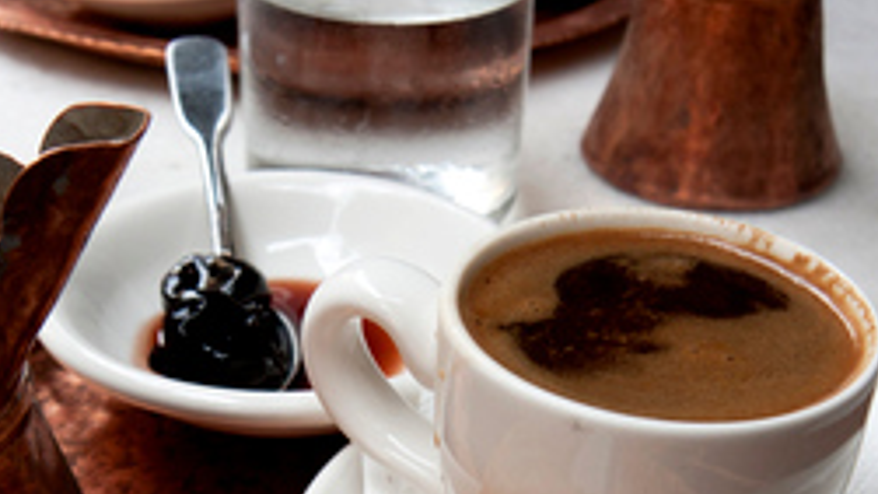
the white coffee cup located at column 592, row 464 distance to camera:
37.1 cm
measured distance the spoon located at column 218, row 282 to the white coffee cup located at column 592, row 464:
14.4 cm
closer: the spoon located at column 218, row 282 or the surface at column 666, row 341:
the surface at column 666, row 341
the surface at column 564, row 285 range from camera:
41.4 cm
the surface at column 876, row 159 camera range:
64.9 cm
the surface at column 302, row 145 camera depth:
58.1 cm
